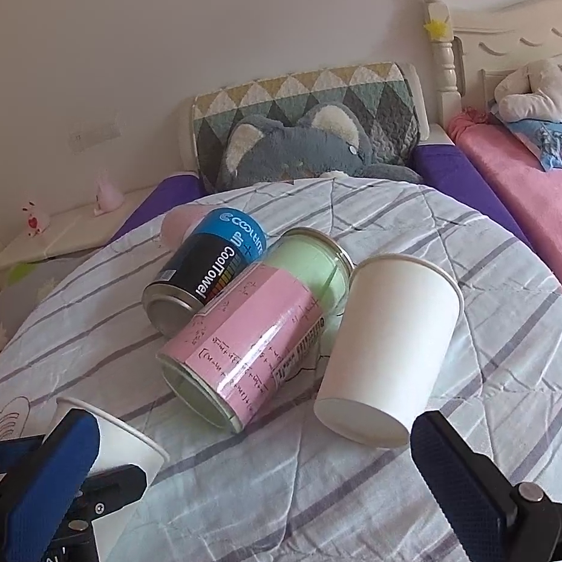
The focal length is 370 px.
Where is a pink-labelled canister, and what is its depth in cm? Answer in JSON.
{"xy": [251, 340], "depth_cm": 20.1}
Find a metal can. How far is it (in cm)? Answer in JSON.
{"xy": [227, 239], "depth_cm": 29.4}
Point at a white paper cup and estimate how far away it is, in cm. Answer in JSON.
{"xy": [402, 310], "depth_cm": 17.6}
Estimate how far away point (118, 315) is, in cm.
34.5
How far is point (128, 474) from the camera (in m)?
0.153
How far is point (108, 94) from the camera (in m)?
1.166
